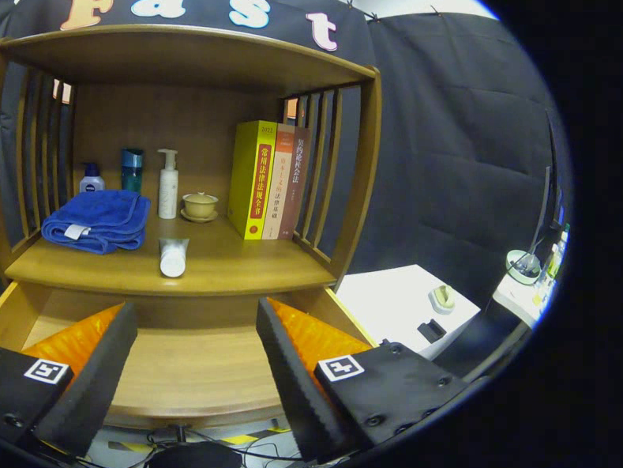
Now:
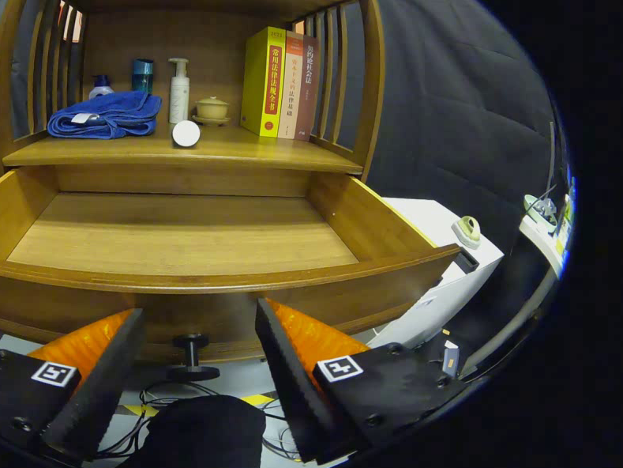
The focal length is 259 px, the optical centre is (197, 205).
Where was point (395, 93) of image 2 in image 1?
[384, 153]
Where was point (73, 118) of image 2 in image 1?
[65, 230]
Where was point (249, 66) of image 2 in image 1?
[237, 159]
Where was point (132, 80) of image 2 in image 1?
[121, 172]
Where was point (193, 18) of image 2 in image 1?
[183, 101]
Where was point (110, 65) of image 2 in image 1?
[99, 148]
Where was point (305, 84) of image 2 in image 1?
[292, 183]
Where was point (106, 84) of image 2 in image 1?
[97, 173]
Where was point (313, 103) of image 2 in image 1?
[298, 203]
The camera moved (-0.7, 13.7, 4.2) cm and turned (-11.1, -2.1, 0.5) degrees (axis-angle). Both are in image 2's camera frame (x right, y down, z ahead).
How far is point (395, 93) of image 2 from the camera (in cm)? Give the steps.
In image 1: (384, 153)
Lens distortion: too large to triangulate
Depth by eye: about 87.8 cm
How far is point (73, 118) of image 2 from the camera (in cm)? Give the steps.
In image 1: (65, 230)
Lens distortion: too large to triangulate
Depth by eye: about 37.0 cm
